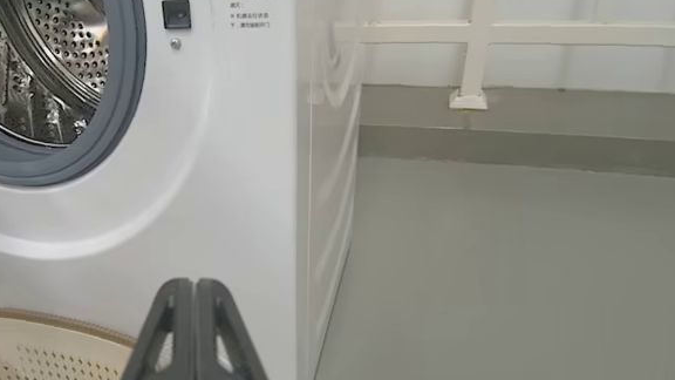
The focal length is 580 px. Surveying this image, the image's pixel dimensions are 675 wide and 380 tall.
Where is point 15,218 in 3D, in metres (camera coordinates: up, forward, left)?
(-0.030, 0.536, 0.325)

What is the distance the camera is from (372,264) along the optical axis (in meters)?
0.881

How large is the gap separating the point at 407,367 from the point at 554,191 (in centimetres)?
51.4

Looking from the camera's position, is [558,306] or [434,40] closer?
[558,306]

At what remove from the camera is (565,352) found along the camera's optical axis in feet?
2.432

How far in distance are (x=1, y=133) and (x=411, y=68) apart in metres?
0.903

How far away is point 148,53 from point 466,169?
0.825 m

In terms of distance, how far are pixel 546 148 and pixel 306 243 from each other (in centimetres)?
76.4

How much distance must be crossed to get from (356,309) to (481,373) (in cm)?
16.4

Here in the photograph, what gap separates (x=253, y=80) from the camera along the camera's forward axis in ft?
1.357

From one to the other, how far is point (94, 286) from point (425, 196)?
0.661 metres

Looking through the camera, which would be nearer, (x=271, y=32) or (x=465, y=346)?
(x=271, y=32)

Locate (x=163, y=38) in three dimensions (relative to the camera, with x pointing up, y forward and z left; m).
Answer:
(0.116, 0.424, 0.129)

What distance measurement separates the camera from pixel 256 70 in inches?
16.14

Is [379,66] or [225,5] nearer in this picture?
[225,5]

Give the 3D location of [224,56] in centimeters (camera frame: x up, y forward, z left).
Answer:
(9.5, 40.9, 7.9)

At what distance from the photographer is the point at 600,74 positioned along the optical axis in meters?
1.276

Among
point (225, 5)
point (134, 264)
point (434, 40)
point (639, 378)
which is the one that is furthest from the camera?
point (434, 40)

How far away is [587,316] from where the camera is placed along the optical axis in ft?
2.627

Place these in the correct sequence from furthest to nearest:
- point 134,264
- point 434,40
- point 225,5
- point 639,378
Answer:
point 434,40, point 639,378, point 134,264, point 225,5

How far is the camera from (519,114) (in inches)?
47.54

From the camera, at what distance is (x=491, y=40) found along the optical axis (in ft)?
3.837

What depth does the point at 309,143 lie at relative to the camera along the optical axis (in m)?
0.461
